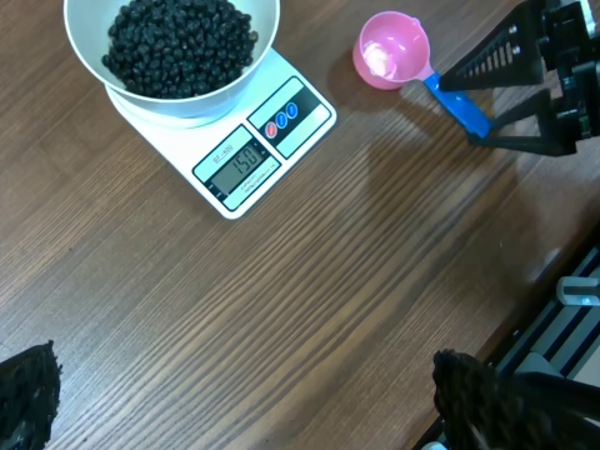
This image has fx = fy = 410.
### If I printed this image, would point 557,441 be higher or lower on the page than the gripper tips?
In the image, point 557,441 appears lower than the gripper tips.

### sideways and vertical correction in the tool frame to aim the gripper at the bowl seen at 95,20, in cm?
The alignment correction needed for the bowl seen at 95,20 in the gripper's own frame is 13.7 centimeters left and 7.8 centimeters up.

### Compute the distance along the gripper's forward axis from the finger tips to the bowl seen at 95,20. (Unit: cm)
The approach-axis offset between the TCP and the bowl seen at 95,20 is 31.5 centimeters.

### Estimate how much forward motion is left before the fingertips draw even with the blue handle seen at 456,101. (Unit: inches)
Counting only the direction the gripper points, the blue handle seen at 456,101 is ahead of the jaw tips by 13.4 inches.

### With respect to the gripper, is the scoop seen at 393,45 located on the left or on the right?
Compared with the jaws, the scoop seen at 393,45 is off to the right.

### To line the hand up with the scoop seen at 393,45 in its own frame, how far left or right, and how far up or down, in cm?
The alignment correction needed for the scoop seen at 393,45 in the end effector's frame is 13.9 centimeters right and 5.6 centimeters up.

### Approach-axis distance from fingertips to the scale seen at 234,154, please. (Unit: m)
The forward distance from the fingertips along the tool axis to the scale seen at 234,154 is 0.300 meters.

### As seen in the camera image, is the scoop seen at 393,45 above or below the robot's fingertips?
The scoop seen at 393,45 appears above the robot's fingertips in the camera image.

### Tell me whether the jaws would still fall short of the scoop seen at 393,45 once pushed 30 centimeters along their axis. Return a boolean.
true

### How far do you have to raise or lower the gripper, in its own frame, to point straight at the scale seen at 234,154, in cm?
For the arm to point straight at the scale seen at 234,154, its up/down shift in the gripper's own frame is 3.5 centimeters down.

